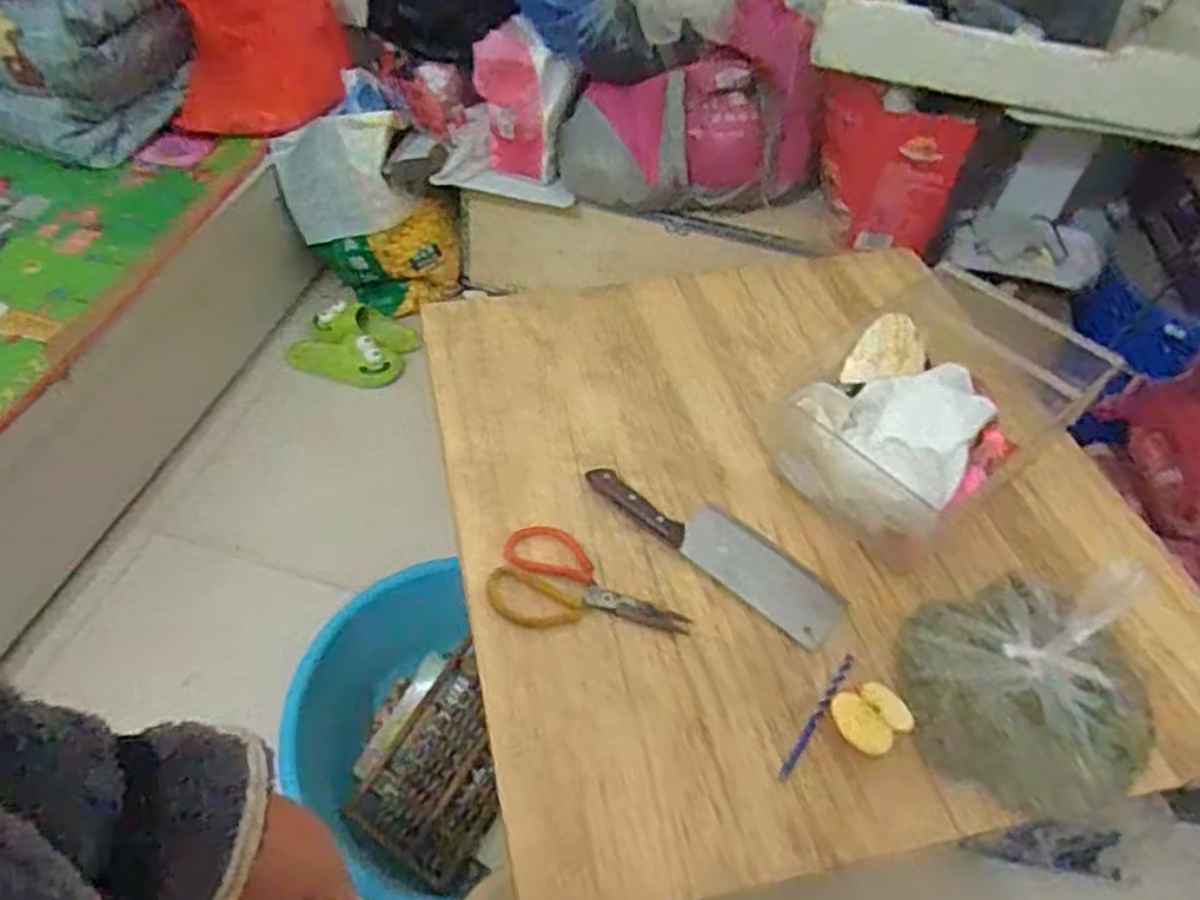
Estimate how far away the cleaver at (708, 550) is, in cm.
85.8
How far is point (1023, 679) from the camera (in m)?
0.67
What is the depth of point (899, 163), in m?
1.46
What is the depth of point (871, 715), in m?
0.69
